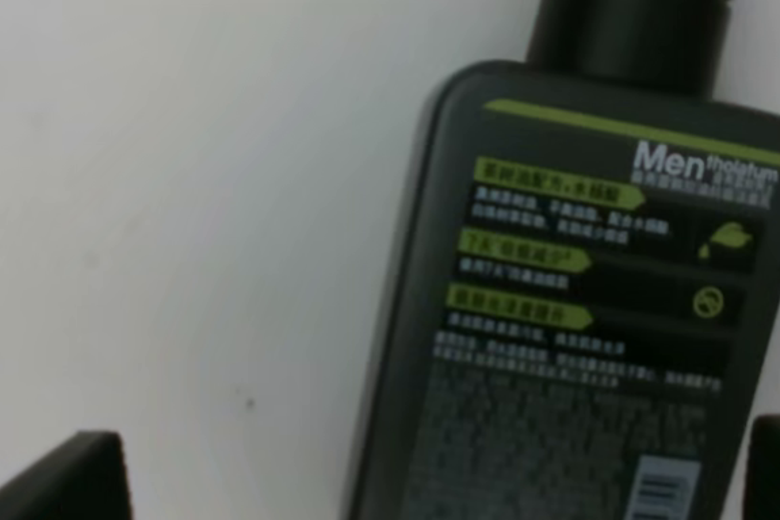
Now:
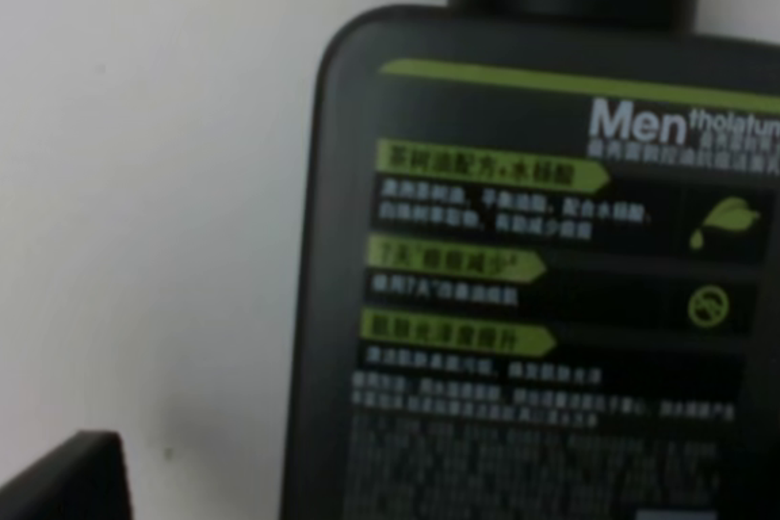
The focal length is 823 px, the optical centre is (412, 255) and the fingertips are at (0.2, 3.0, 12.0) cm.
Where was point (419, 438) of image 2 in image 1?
[482, 386]
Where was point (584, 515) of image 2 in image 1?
[600, 455]
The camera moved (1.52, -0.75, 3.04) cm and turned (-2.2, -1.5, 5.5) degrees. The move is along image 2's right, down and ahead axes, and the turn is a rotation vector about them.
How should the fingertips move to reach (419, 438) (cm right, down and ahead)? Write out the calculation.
In image 1: (482, 386)
Lens distortion: small
Corrected for the turn = (482, 386) rotated by (2.2, 1.5, -5.5) degrees = (514, 346)
Parallax in x = 514 - 419 = 95 px
Pixels from centre = 514 - 412 = 102 px
Depth = (focal length * move right - pixels from centre * move ahead) / parallax = (823 * 1.52 - 102 * 3.04) / 95 = (1250.96 - 310.08) / 95 = 940.88 / 95 = 9.9 cm
Right of the camera = (x - centre x) * depth / focal length = (419 - 412) * 9.9 / 823 = 0.1 cm
Down from the camera = (y - centre y) * depth / focal length = (438 - 255) * 9.9 / 823 = 2.2 cm
From the fingertips = (right, down, depth) - fingertips = (0.1, 2.2, 9.9) - (0.2, 3.0, 12.0) = (-0.1, -0.8, -2.1) cm
If I closed now, would that point be between the fingertips? maybe
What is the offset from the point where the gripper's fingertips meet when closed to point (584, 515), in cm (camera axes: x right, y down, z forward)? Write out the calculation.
In image 1: (600, 455)
Lens distortion: small
Corrected for the turn = (600, 455) rotated by (2.2, 1.5, -5.5) degrees = (638, 403)
Parallax in y = 403 - 515 = -112 px
Pixels from centre = 403 - 255 = 148 px
Depth = (focal length * move down - pixels from centre * move ahead) / parallax = (823 * (-0.75) - 148 * 3.04) / (-112) = (-617.25 - 449.92) / (-112) = -1067.17 / (-112) = 9.5 cm
Right of the camera = (x - centre x) * depth / focal length = (584 - 412) * 9.5 / 823 = 2.0 cm
Down from the camera = (y - centre y) * depth / focal length = (515 - 255) * 9.5 / 823 = 3.0 cm
From the fingertips = (right, down, depth) - fingertips = (2.0, 3.0, 9.5) - (0.2, 3.0, 12.0) = (1.8, 0.0, -2.5) cm
If I closed now, would that point be between the fingertips? yes
